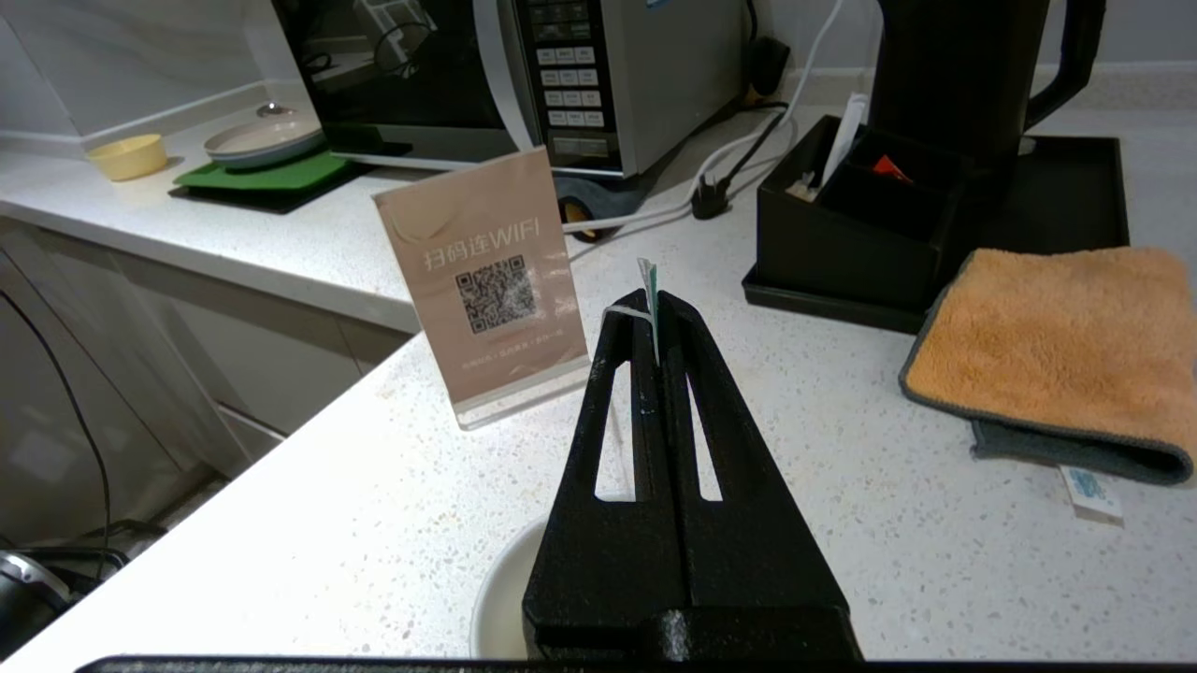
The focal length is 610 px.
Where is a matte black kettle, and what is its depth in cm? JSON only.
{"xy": [954, 101], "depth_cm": 48.9}
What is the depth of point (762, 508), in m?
0.08
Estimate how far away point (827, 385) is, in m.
0.38
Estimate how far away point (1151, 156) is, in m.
0.56
